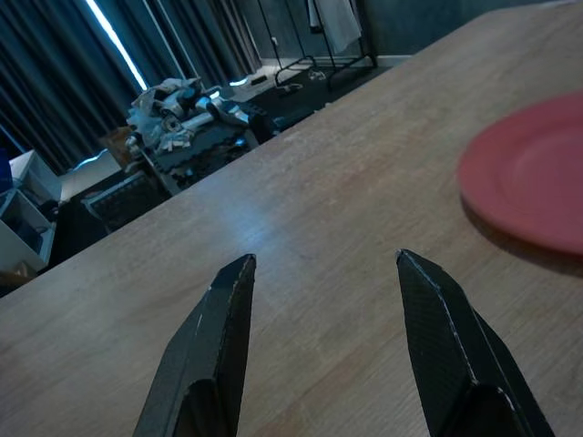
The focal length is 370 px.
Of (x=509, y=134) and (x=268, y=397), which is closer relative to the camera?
(x=268, y=397)

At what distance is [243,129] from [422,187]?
4.459 feet

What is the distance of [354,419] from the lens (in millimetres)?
184

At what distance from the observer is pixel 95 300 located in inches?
14.26

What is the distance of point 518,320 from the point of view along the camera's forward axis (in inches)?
7.57

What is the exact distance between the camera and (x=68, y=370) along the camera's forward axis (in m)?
0.293

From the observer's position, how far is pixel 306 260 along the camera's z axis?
29.3 cm

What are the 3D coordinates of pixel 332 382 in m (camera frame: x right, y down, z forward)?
(0.020, 0.090, 0.204)

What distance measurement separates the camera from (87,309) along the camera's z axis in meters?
0.355

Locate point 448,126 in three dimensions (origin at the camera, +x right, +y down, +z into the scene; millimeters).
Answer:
(155, -93, 380)

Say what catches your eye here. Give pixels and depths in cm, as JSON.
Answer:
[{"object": "plate", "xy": [537, 173], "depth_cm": 27.4}]

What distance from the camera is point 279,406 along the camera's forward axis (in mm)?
205

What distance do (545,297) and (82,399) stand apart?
0.300m

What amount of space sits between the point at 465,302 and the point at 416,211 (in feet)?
0.722

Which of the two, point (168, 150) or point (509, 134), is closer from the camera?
point (509, 134)

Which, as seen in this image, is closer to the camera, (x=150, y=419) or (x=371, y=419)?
(x=150, y=419)

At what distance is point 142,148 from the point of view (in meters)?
1.906
